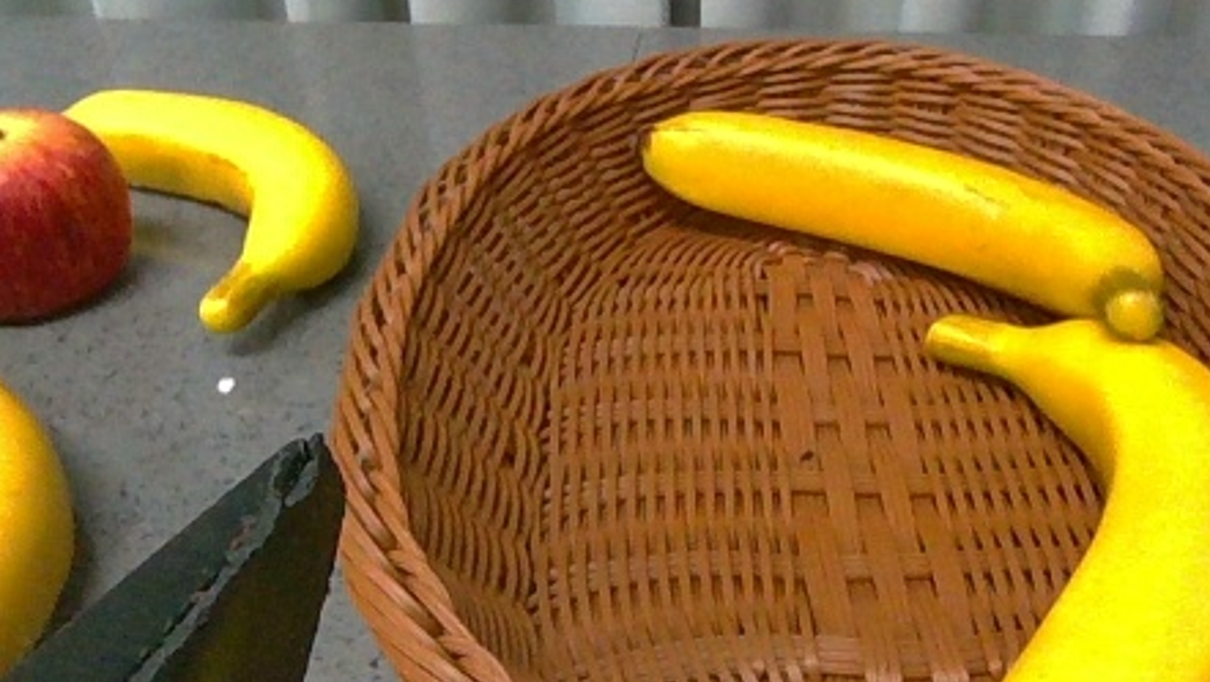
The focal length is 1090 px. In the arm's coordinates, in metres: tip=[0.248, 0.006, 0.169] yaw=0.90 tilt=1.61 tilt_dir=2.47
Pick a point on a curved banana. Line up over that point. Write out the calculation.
Curved banana: at (1126, 614)
Going straight down, the gripper lands: below the picture
Offset right in the picture ~ 0.081 m
Offset up in the picture ~ 0.073 m
Picture right, in the arm's axes = (cos(yaw), sin(yaw)) = (cos(0.90), sin(0.90)) = (0.622, 0.783)
Picture up, in the arm's axes = (-sin(yaw), cos(yaw)) = (-0.783, 0.622)
Move = offset right * picture right + offset up * picture up = 0.081 * (0.622, 0.783) + 0.073 * (-0.783, 0.622) = (-0.007, 0.109) m
Target = tip + move = (0.248, 0.006) + (-0.007, 0.109) = (0.241, 0.115) m
Distance to move = sqrt((-0.007)**2 + 0.109**2) = 0.109 m
Lined up already (within 0.02 m)? 0.109 >= 0.02, so no
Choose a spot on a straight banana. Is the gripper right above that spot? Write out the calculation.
Straight banana: at (902, 209)
Going straight down, the gripper lands: below the picture
Offset right in the picture ~ 0.070 m
Offset up in the picture ~ 0.248 m
Picture right, in the arm's axes = (cos(yaw), sin(yaw)) = (cos(0.90), sin(0.90)) = (0.622, 0.783)
Picture up, in the arm's axes = (-sin(yaw), cos(yaw)) = (-0.783, 0.622)
Move = offset right * picture right + offset up * picture up = 0.070 * (0.622, 0.783) + 0.248 * (-0.783, 0.622) = (-0.151, 0.209) m
Target = tip + move = (0.248, 0.006) + (-0.151, 0.209) = (0.097, 0.215) m
Distance to move = sqrt((-0.151)**2 + 0.209**2) = 0.258 m
Lined up (within 0.02 m)? 0.258 >= 0.02, so no
